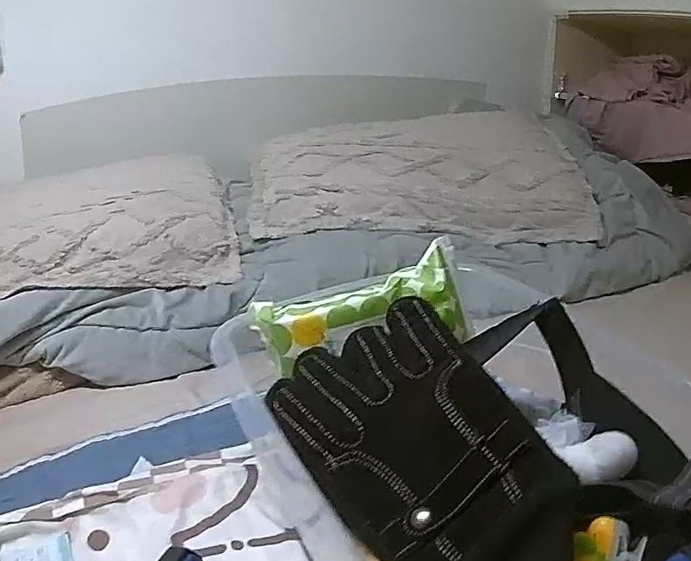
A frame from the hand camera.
The point at (233, 371) lies at roughly 0.37 metres from the camera.
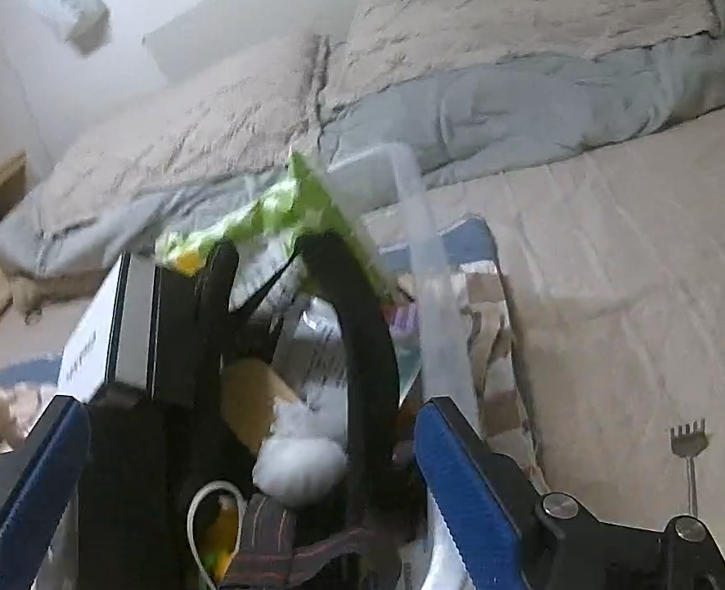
The point at (328, 465) lies at roughly 0.21 metres from the camera.
